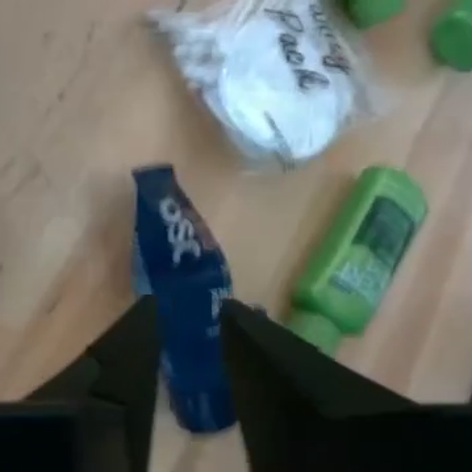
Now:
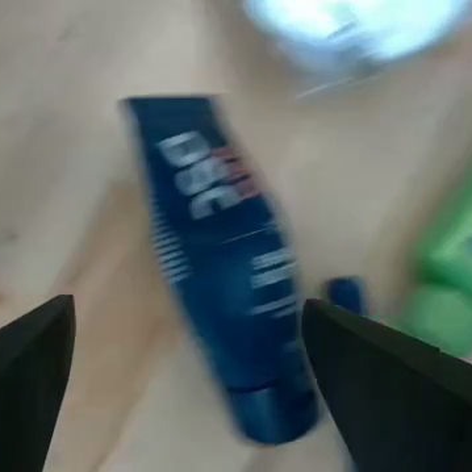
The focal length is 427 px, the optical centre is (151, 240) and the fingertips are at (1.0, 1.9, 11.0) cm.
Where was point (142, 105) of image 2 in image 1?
[141, 176]
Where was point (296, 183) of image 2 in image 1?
[225, 235]
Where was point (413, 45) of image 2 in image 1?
[312, 153]
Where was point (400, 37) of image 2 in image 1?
[306, 147]
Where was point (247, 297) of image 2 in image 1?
[204, 321]
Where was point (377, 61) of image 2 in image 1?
[294, 161]
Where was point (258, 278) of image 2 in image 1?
[210, 306]
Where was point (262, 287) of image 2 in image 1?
[212, 314]
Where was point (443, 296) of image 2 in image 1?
[313, 318]
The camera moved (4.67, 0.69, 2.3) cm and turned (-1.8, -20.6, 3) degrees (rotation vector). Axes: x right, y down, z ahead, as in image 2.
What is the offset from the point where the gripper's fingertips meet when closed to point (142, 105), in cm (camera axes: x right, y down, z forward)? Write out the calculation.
Match in image 1: (141, 176)
Lens distortion: small
Without the rotation = (141, 176) rotated by (1.8, 20.6, -3) degrees = (296, 154)
Shift in x = 296 - 142 = 154 px
Pixels from centre = 296 - 151 = 145 px
Depth = (focal length * move right - pixels from centre * move ahead) / shift = (427 * 4.67 - 145 * 2.3) / 154 = (1994.09 - 333.5) / 154 = 1660.59 / 154 = 10.8 cm
Right of the camera = (x - centre x) * depth / focal length = (142 - 151) * 10.8 / 427 = -0.2 cm
Down from the camera = (y - centre y) * depth / focal length = (105 - 240) * 10.8 / 427 = -3.4 cm
Offset = (right, down, depth) - fingertips = (-0.2, -3.4, 10.8) - (1.0, 1.9, 11.0) = (-1.2, -5.3, -0.2) cm
Between the fingers? no
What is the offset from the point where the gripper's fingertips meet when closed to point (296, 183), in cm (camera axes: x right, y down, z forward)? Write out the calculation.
Match in image 1: (225, 235)
Lens distortion: small
Without the rotation = (225, 235) rotated by (1.8, 20.6, -3) degrees = (401, 211)
Shift in x = 401 - 296 = 105 px
Pixels from centre = 401 - 151 = 250 px
Depth = (focal length * move right - pixels from centre * move ahead) / shift = (427 * 4.67 - 250 * 2.3) / 105 = (1994.09 - 575) / 105 = 1419.09 / 105 = 13.5 cm
Right of the camera = (x - centre x) * depth / focal length = (296 - 151) * 13.5 / 427 = 4.6 cm
Down from the camera = (y - centre y) * depth / focal length = (183 - 240) * 13.5 / 427 = -1.8 cm
Offset = (right, down, depth) - fingertips = (4.6, -1.8, 13.5) - (1.0, 1.9, 11.0) = (3.6, -3.7, 2.5) cm
Between the fingers? no
